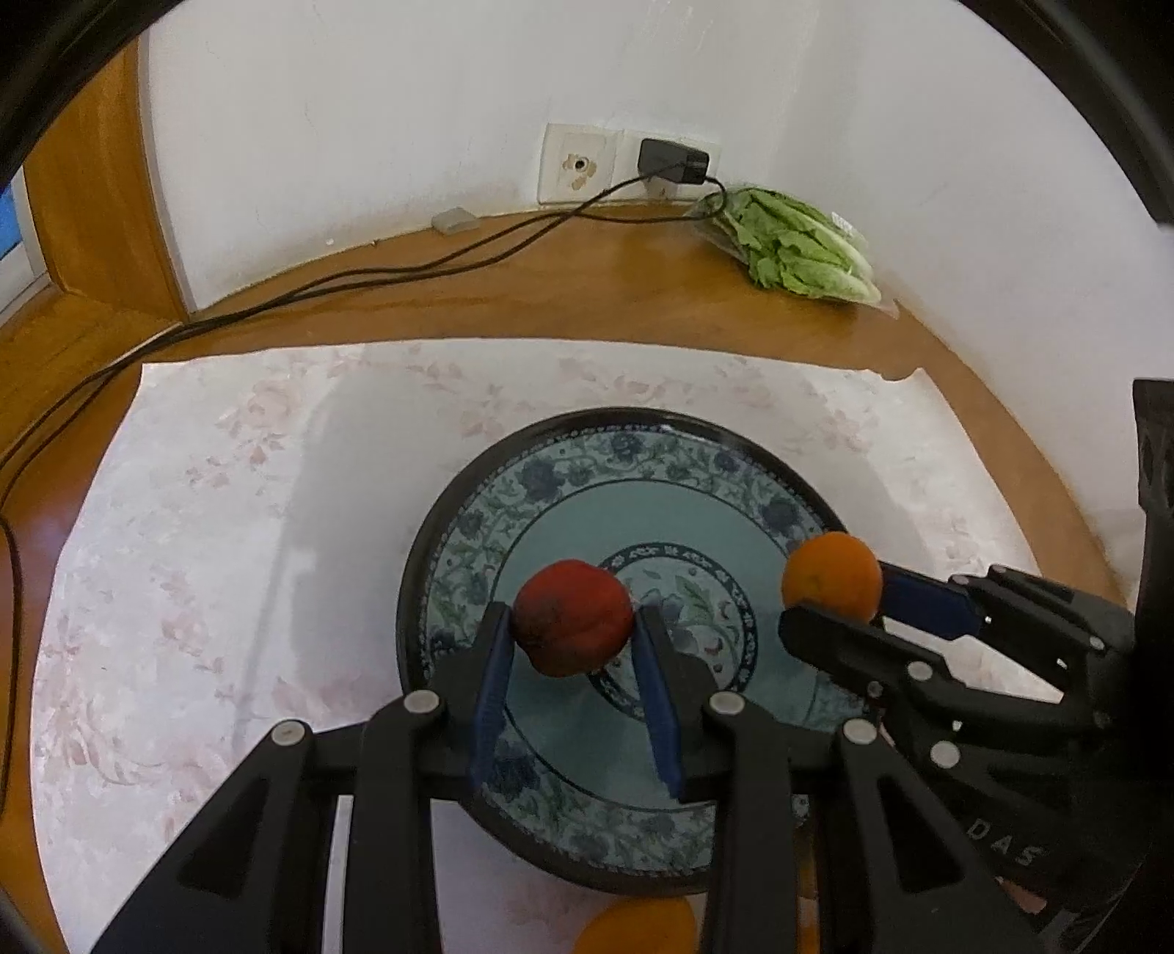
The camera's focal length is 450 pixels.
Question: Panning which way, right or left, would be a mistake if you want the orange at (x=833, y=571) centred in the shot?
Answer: left

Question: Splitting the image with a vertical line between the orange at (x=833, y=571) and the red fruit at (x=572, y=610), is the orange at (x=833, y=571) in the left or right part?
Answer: right

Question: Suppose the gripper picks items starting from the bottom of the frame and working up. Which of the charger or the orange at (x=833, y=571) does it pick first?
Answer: the orange

